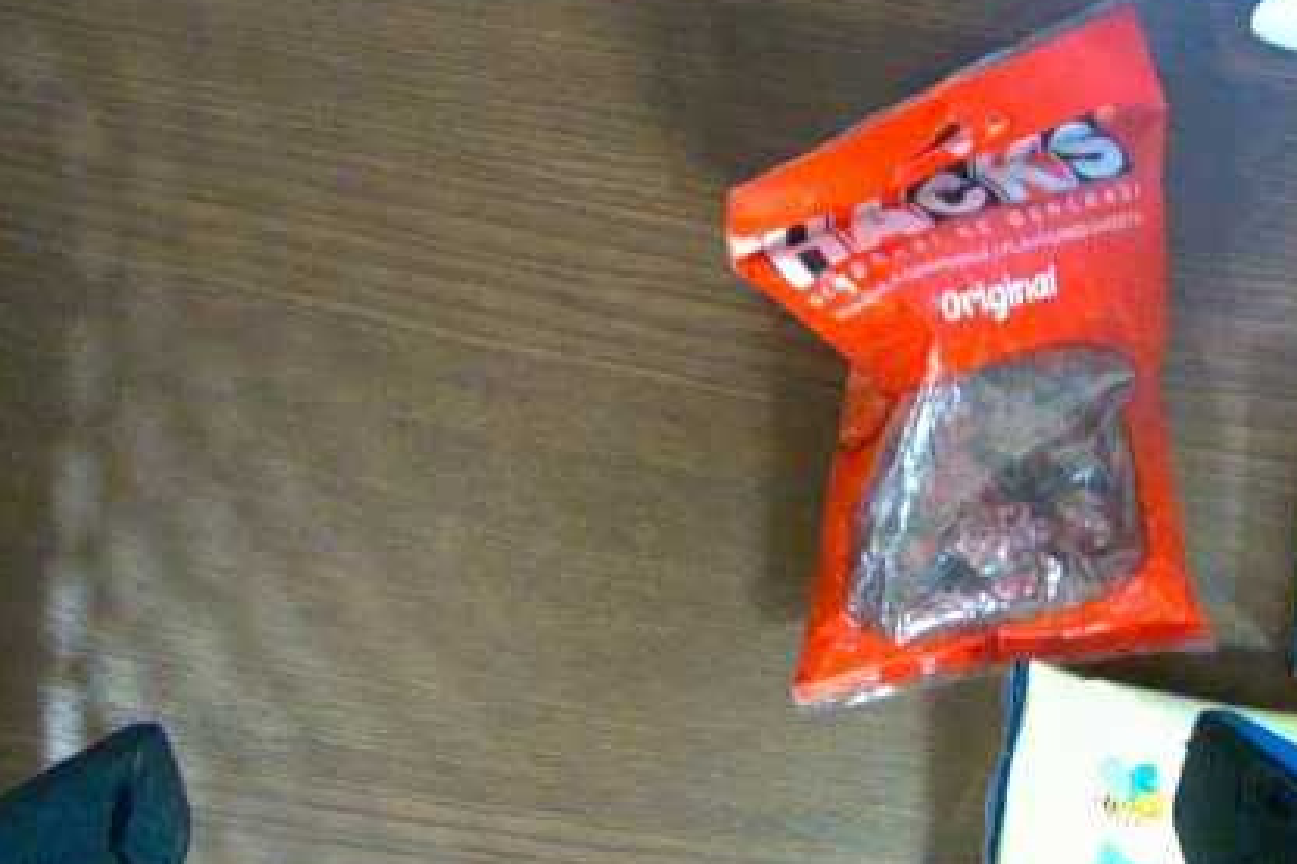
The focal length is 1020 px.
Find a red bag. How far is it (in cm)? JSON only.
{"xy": [952, 238], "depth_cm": 22.4}
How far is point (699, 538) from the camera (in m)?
0.289
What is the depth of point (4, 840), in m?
0.071
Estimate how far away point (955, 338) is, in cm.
22.4
